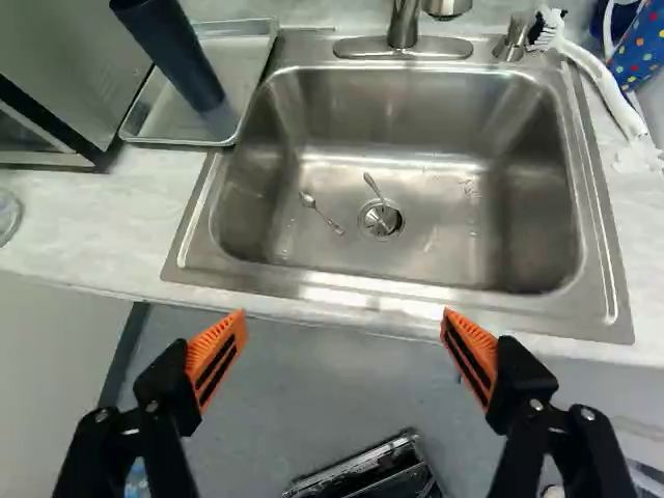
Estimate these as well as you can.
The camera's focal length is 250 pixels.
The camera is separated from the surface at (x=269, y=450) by 1.044 metres.
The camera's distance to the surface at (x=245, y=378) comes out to 1.137 metres.
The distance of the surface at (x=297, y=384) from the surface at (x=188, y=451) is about 0.543 metres.
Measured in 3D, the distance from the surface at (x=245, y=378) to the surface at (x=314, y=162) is 1.045 metres.
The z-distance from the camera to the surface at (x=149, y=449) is 0.088 metres.
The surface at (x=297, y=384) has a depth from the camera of 1.114 metres.
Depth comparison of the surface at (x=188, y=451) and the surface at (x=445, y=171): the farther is the surface at (x=188, y=451).
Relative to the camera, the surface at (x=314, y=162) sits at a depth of 0.518 metres.
